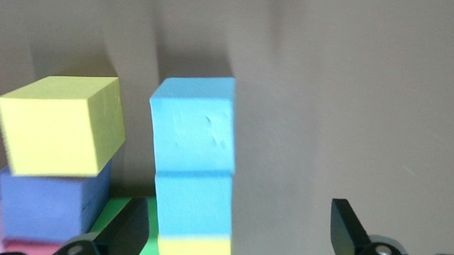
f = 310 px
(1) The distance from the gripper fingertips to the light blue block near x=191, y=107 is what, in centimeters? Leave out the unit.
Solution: 8.1
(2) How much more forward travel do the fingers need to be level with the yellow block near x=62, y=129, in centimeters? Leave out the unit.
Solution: 5.4
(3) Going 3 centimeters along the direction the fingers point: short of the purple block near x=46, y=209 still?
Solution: yes
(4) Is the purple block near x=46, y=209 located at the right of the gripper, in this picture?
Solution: no
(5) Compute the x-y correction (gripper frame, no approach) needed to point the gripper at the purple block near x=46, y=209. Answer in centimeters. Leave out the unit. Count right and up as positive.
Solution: [-15.1, -2.8]
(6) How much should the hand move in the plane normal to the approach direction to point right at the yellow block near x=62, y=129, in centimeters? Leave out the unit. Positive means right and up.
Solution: [-12.7, 3.6]
